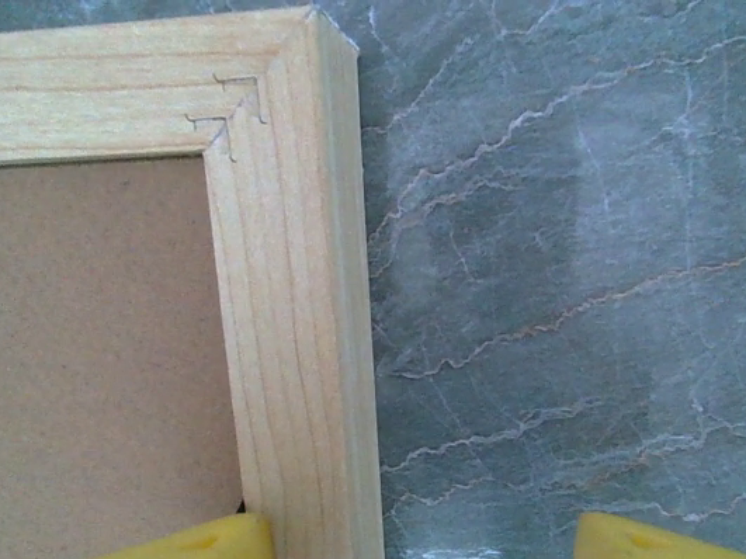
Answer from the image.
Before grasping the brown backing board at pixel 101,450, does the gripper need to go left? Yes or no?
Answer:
yes
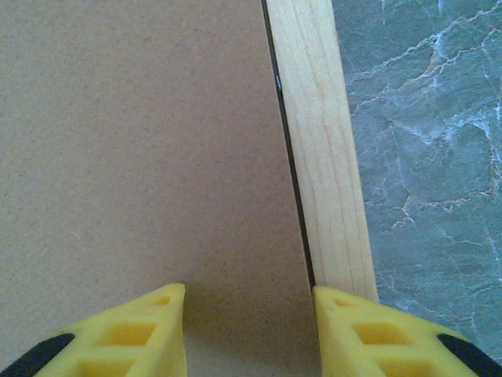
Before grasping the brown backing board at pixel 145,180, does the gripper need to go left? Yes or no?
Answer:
yes
